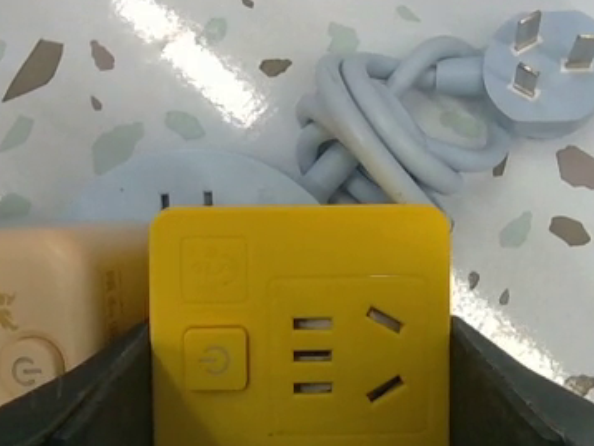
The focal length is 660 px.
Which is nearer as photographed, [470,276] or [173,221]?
[173,221]

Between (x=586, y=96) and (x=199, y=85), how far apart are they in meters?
0.12

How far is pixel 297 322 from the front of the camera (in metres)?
0.12

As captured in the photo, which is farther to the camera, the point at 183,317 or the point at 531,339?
the point at 531,339

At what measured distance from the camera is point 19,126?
223mm

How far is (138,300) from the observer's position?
14.7cm

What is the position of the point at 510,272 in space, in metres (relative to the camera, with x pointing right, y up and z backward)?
(0.070, -0.017, -0.214)

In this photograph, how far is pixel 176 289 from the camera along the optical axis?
12.4 cm

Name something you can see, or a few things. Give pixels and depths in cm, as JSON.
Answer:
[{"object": "yellow cube", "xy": [302, 352], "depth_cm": 12.5}]

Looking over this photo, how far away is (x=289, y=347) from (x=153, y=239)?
3.3 centimetres

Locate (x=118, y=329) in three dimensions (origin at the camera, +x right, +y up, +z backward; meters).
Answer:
(-0.038, -0.023, -0.140)

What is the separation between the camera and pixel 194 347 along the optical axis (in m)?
0.12

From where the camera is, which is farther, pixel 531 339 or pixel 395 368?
pixel 531 339

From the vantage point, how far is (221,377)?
0.403 ft

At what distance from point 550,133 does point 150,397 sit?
150 millimetres

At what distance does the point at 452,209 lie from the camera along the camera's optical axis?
0.21m

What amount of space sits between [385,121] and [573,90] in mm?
61

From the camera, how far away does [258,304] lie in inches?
4.86
